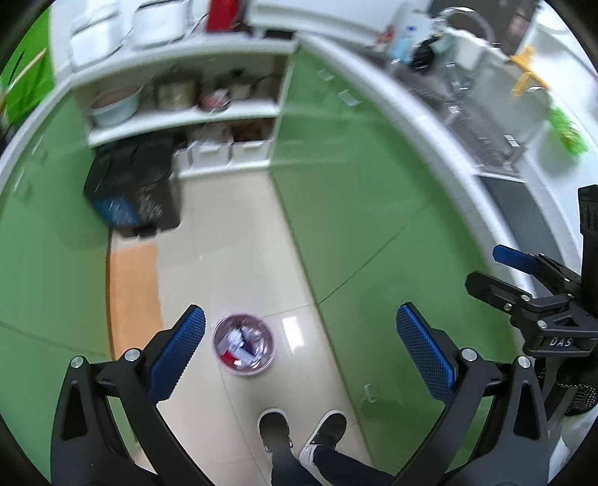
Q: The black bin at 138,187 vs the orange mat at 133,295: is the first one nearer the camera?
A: yes
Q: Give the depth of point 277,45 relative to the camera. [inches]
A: 24.1 inches
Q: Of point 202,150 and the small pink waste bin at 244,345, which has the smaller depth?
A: the small pink waste bin at 244,345
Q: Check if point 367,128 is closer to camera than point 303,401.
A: yes
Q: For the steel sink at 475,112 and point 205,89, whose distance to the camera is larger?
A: point 205,89
